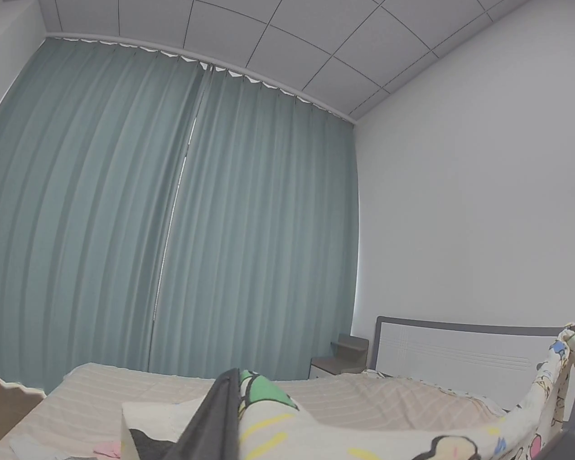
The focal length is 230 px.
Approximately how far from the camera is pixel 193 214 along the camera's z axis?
152.6cm

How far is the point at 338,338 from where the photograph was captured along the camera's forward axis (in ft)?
6.518

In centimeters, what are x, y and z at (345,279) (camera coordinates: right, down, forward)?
(53.2, 43.7, 210.5)

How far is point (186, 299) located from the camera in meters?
1.393

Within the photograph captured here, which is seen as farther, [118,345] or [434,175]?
[434,175]

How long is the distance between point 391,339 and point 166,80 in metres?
2.719

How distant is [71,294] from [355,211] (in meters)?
2.439

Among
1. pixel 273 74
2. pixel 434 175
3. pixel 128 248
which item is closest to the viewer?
pixel 128 248

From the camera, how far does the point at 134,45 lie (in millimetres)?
1528

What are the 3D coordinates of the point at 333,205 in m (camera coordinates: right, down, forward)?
(0.429, -0.231, 2.197)

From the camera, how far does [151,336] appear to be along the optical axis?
3.965 ft

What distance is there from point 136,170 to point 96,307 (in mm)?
958

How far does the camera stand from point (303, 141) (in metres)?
2.183

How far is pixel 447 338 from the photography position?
1237mm

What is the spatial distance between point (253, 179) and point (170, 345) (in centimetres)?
136.2

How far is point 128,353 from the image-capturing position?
1.107m

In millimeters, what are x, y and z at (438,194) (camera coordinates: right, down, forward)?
(1083, -266, 1576)

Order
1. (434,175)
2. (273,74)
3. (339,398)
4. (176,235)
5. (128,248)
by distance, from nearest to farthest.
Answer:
(339,398) < (128,248) < (176,235) < (434,175) < (273,74)

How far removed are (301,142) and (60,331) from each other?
2.432m

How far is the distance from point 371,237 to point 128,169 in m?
2.034

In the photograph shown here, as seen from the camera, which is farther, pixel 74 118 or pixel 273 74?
pixel 273 74

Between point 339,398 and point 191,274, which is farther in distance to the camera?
point 191,274

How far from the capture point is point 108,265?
1184 millimetres
